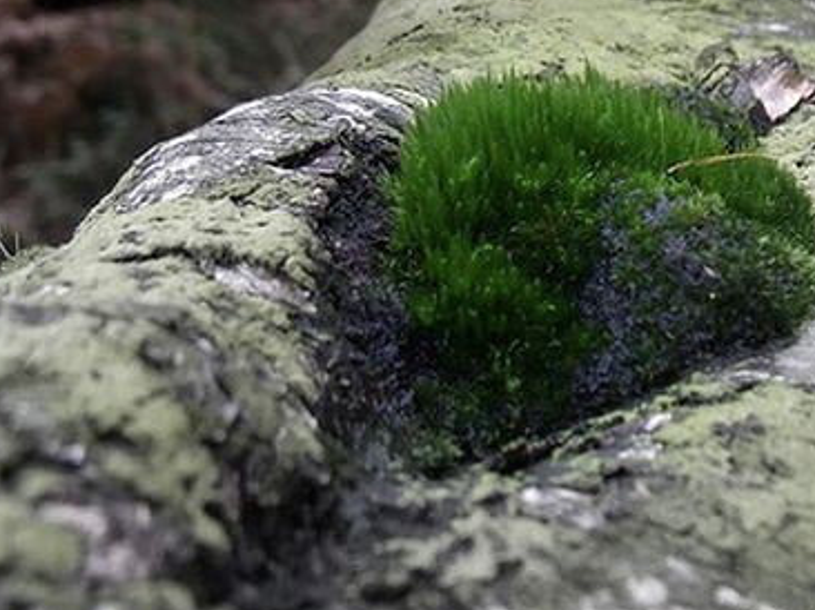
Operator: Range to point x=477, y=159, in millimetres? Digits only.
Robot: 487
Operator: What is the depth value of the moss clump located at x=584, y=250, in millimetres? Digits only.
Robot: 484
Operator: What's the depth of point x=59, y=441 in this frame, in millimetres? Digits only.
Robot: 371
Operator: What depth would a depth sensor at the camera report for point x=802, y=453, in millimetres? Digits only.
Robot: 430
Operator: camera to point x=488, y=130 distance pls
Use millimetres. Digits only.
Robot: 497
